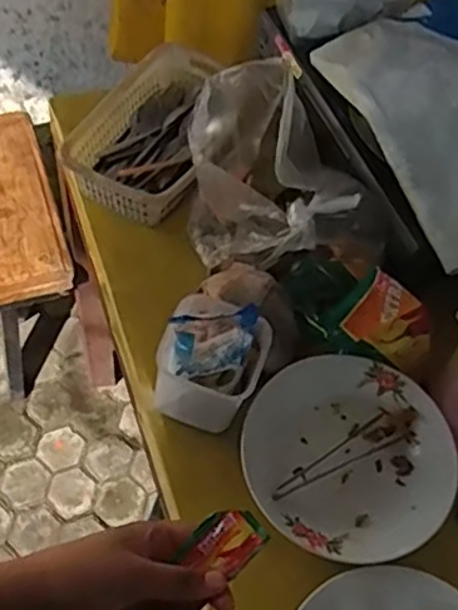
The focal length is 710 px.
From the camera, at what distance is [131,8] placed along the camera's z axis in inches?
48.11

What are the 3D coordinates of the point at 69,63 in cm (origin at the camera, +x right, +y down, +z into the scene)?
(-30.8, -46.6, 139.7)

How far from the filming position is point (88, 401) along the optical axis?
5.165 feet

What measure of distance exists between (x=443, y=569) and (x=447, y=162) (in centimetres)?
41.0

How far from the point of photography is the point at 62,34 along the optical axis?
4.400 feet

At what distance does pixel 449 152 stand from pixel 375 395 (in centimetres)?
27.0

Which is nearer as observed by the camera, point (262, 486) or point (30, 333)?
point (262, 486)

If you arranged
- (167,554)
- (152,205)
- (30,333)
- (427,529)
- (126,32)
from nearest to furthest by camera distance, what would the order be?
(167,554) < (427,529) < (152,205) < (126,32) < (30,333)

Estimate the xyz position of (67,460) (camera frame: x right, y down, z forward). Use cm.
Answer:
(-34.5, 33.2, 151.1)

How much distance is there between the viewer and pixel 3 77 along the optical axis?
4.487ft

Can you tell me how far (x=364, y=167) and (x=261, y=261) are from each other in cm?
18.3

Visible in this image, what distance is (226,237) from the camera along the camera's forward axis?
81.1 cm

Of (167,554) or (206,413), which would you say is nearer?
(167,554)

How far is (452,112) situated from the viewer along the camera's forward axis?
30.79 inches

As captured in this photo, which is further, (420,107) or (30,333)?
(30,333)

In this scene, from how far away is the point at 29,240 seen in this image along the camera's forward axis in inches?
45.71

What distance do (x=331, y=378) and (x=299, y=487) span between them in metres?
0.12

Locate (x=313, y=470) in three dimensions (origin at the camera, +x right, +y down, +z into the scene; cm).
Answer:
(8.0, 15.8, 67.6)

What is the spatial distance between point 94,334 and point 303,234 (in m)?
0.75

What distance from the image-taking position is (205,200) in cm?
82.6

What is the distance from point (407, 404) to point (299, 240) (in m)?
0.20

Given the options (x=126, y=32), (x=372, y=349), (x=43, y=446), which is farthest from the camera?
(x=43, y=446)

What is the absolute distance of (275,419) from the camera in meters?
0.70
